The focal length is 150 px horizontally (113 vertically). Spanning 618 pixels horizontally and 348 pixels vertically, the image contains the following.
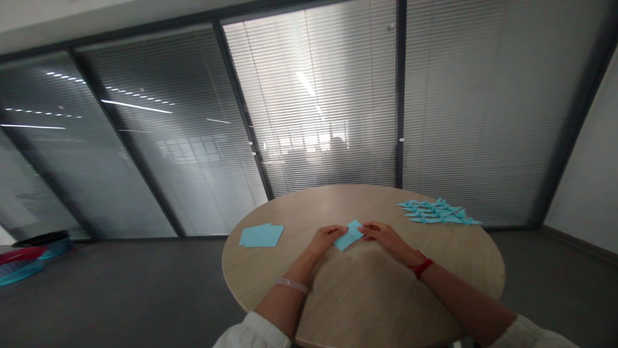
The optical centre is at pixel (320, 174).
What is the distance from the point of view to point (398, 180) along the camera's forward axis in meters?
1.238

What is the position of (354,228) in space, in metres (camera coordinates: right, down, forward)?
(0.092, 0.191, 0.412)

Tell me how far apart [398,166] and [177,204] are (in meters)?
2.326

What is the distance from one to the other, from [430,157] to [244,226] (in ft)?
4.445

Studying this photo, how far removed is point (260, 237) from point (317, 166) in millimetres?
1938

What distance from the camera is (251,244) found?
19.19 inches

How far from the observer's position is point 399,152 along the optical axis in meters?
1.148

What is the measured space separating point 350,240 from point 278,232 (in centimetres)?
27.1

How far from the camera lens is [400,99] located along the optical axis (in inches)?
39.49

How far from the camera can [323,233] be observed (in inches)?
15.54

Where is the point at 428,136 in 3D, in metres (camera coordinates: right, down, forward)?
(0.809, -0.382, 1.149)

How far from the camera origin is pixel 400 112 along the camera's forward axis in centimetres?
103.9

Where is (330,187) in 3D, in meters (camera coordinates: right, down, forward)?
(0.069, 0.115, 1.038)

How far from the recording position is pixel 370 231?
384 mm

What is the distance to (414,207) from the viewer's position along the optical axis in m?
0.604

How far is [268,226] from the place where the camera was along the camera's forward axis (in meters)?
0.587
